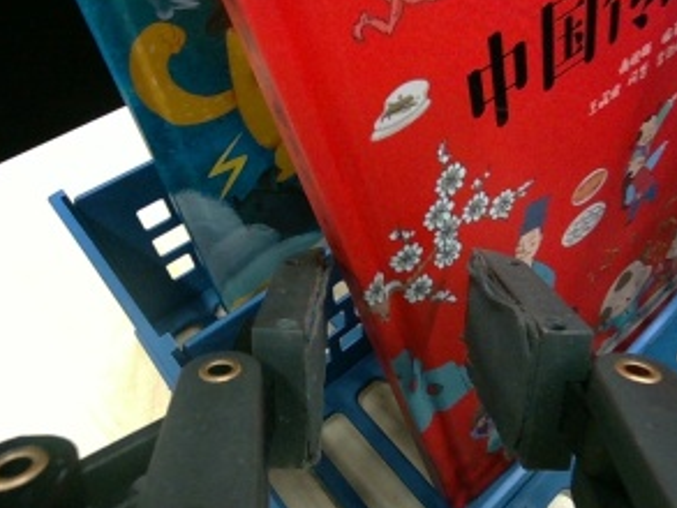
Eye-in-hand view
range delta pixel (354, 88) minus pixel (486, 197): -3.5 cm
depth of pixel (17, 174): 34.0 cm
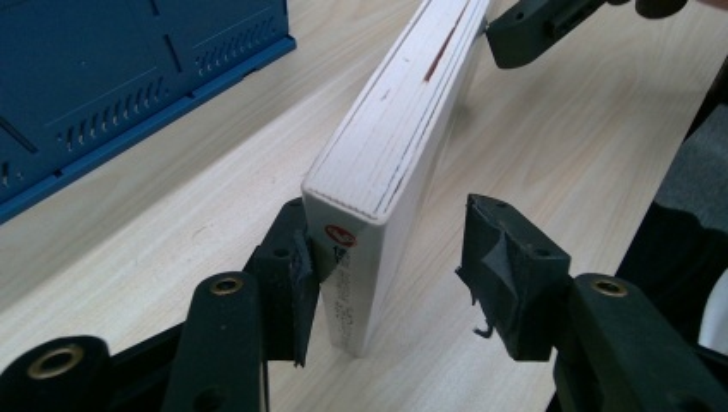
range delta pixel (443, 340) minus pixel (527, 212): -4.0 cm
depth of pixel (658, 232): 28.8 cm
